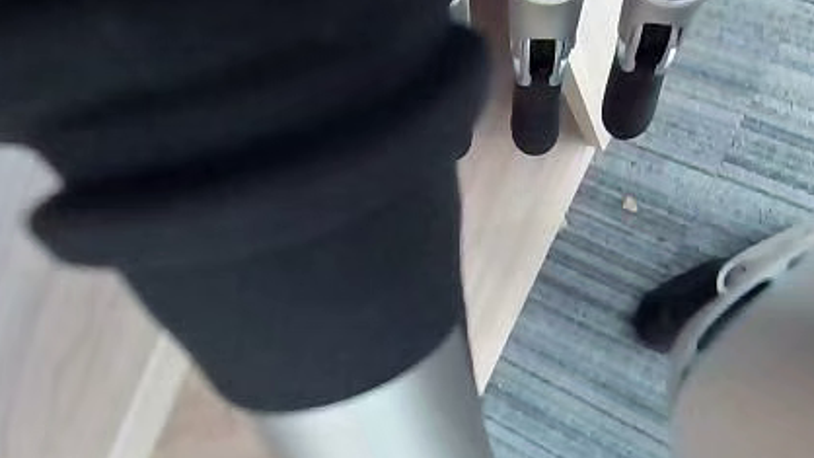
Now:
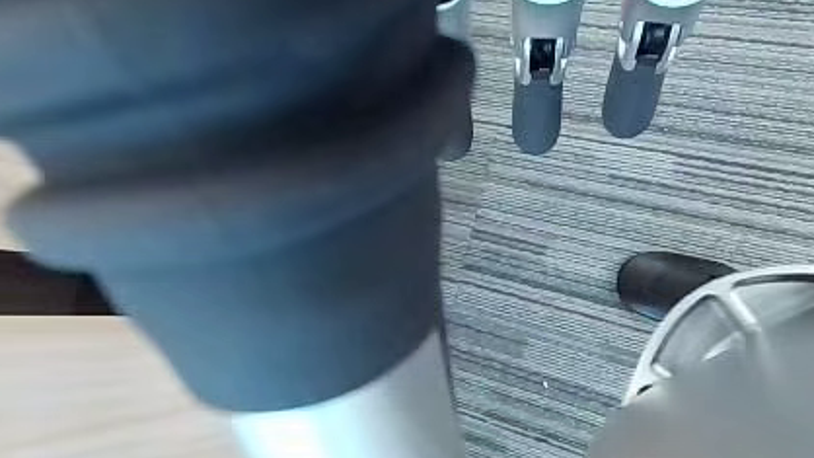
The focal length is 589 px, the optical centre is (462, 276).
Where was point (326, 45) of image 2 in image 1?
on the gripper
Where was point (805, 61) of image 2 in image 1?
out of view
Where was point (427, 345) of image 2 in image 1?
on the gripper
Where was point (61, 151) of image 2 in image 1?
on the gripper
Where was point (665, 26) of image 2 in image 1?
on the gripper
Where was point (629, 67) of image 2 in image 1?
on the gripper
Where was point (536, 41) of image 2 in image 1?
on the gripper
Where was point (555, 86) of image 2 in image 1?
on the gripper
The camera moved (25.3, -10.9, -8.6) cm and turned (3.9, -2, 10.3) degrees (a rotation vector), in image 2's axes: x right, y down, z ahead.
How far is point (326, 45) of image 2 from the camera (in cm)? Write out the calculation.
In image 1: it moves with the camera, so can't triangulate
Depth by eye: about 3.8 cm
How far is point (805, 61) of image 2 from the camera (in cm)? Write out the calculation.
In image 1: out of view, so can't triangulate
Depth by eye: about 53.4 cm
